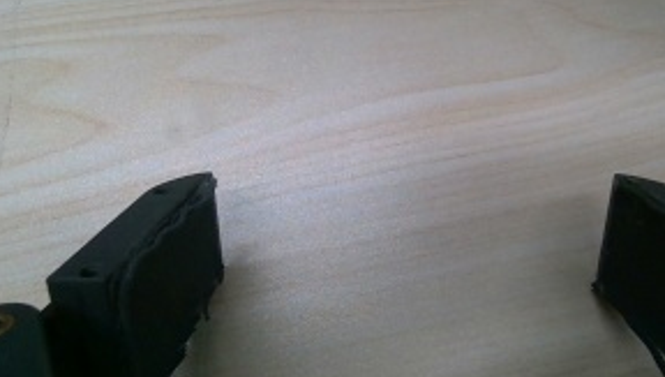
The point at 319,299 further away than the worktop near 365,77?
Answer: No.
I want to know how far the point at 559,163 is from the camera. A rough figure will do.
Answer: 0.11m.
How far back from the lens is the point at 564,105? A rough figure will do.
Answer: 0.12m.
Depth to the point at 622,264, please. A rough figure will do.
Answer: 0.08m.
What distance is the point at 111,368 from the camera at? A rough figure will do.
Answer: 0.06m.
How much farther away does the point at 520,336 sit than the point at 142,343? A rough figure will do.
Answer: 0.03m.
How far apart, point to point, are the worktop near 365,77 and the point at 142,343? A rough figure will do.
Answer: 0.09m.
